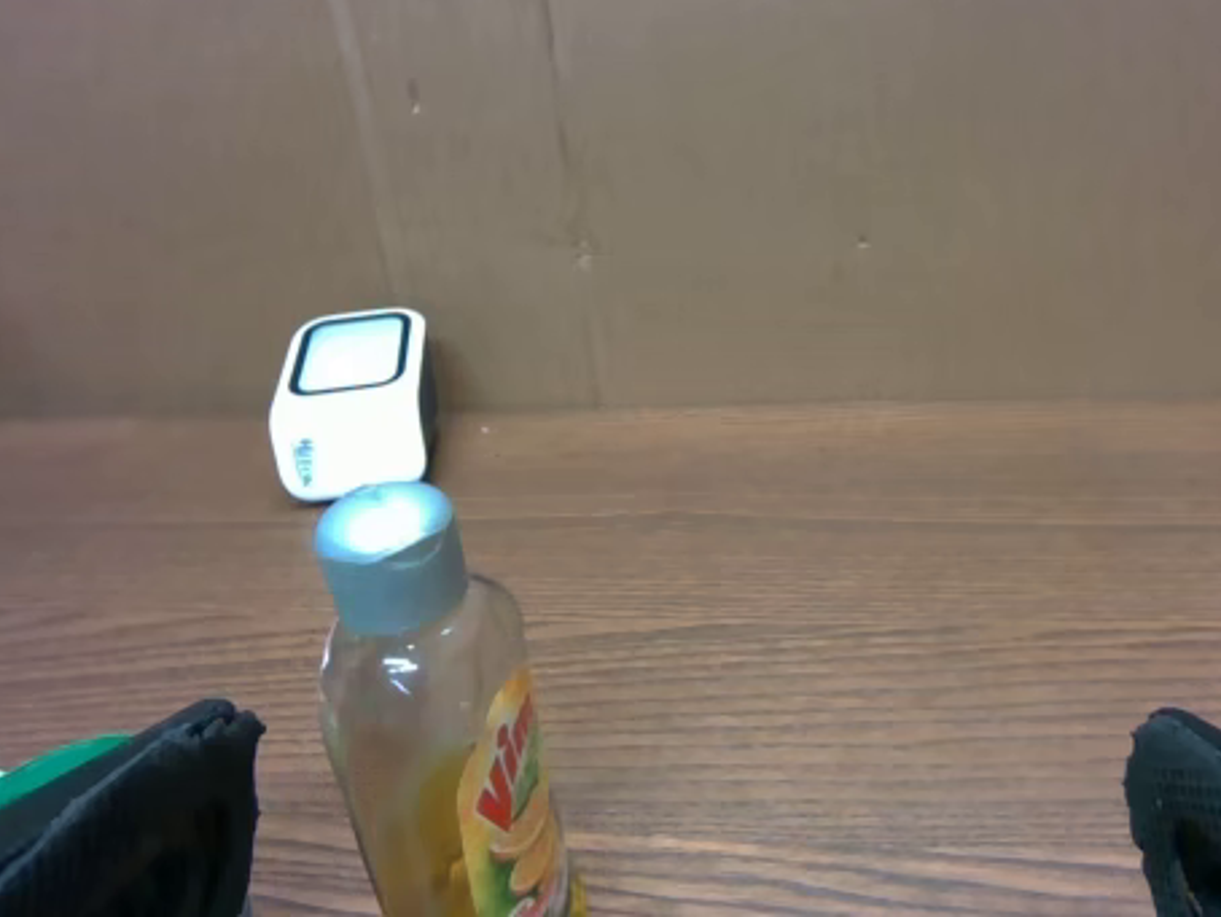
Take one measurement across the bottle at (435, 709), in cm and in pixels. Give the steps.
Real span: about 5.0 cm
Opposite edges: (325, 734), (532, 689)
Span in the image = sqrt((532 - 325)^2 + (734 - 689)^2) = 212 px
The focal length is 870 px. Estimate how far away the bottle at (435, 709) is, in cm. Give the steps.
Distance from the camera = focal length * real span / span in the image = 870 * 5.0 / 212 = 20.5 cm
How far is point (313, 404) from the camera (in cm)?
53.3
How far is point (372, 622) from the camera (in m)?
0.195
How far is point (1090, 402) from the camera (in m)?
0.604
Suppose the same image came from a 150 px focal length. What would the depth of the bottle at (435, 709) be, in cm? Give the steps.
Distance from the camera = focal length * real span / span in the image = 150 * 5.0 / 212 = 3.5 cm
